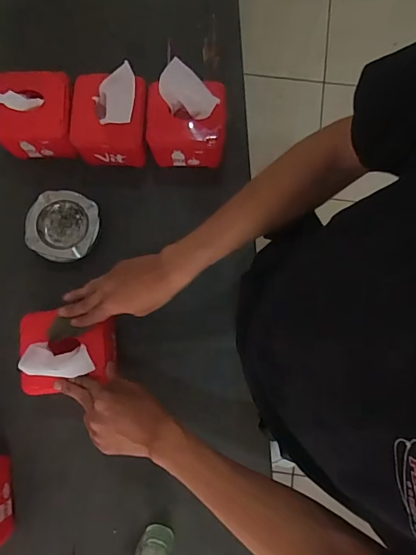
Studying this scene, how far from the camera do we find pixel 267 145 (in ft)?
5.256

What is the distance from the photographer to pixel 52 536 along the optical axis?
0.608 m

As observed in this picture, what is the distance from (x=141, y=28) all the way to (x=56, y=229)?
520mm

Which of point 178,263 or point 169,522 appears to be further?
point 169,522

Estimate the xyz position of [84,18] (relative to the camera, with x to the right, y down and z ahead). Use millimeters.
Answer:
(-263, -553, 867)

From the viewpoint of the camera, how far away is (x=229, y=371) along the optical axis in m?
0.663

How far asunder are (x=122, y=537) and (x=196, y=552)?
126 millimetres

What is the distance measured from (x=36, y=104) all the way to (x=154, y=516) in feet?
2.185

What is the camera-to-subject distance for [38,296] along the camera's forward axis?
688 millimetres

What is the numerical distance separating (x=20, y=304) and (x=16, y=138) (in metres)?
0.274

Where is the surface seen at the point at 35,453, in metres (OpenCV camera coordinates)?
(-0.270, 0.276, 0.635)

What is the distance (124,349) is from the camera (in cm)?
66.6

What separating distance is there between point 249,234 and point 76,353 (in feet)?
0.962

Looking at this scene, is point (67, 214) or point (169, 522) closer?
point (169, 522)

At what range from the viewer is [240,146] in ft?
2.387

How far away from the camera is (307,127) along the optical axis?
63.44 inches

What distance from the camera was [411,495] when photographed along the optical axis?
241 millimetres

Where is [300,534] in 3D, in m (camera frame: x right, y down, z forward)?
(0.084, 0.236, 0.372)

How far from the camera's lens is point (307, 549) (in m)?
0.362

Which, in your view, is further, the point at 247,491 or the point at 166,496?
the point at 166,496

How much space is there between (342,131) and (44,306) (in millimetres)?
528

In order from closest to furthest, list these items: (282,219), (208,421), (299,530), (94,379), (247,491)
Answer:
(299,530) < (247,491) < (282,219) < (94,379) < (208,421)

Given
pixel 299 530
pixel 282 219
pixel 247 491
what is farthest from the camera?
pixel 282 219
